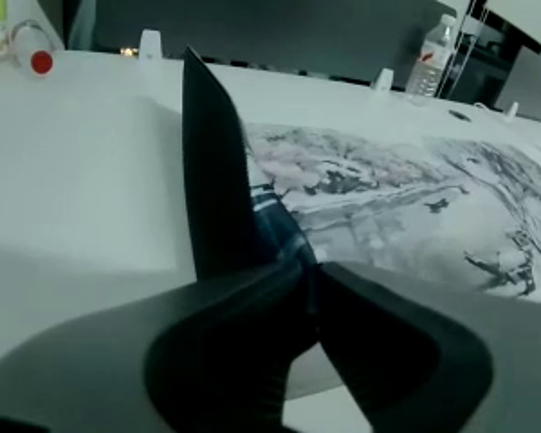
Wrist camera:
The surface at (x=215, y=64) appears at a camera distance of 49 cm.
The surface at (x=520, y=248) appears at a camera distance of 25 cm.
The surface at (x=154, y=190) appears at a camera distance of 23 cm.
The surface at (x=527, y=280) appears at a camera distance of 21 cm.
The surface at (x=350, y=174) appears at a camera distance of 30 cm.
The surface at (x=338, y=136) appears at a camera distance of 36 cm.
